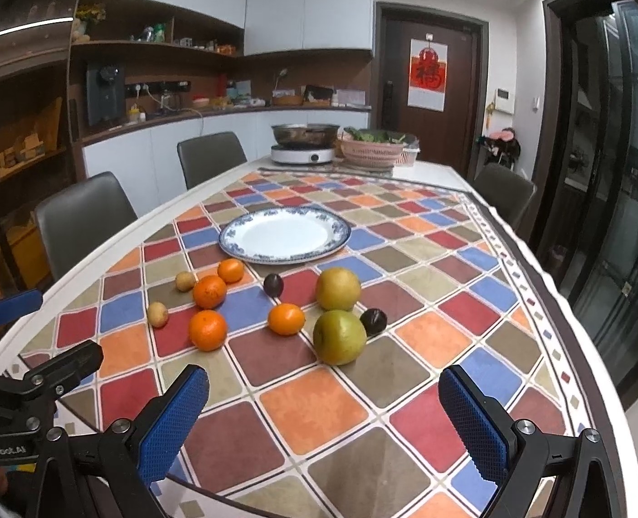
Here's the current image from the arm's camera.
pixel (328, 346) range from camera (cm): 22
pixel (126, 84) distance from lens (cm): 112
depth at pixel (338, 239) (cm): 44
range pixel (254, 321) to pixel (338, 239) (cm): 20
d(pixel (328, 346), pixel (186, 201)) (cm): 60
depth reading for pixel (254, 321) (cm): 29
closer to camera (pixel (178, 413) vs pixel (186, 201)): pixel (178, 413)
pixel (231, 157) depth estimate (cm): 115
